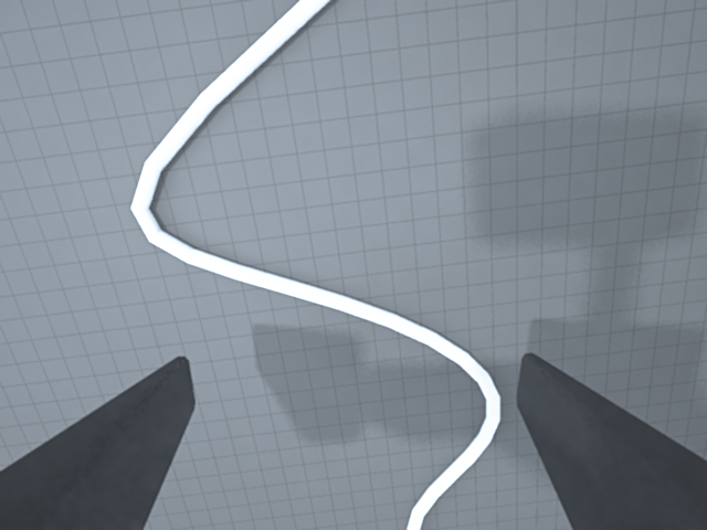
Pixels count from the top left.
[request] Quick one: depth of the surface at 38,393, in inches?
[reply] Close to 6.2 in.
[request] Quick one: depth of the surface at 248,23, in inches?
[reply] Close to 4.8 in.
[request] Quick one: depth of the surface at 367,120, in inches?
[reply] Close to 5.2 in.
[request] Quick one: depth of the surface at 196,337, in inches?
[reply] Close to 6.0 in.
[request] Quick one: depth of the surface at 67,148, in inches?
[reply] Close to 5.2 in.
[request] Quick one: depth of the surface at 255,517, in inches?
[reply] Close to 7.1 in.
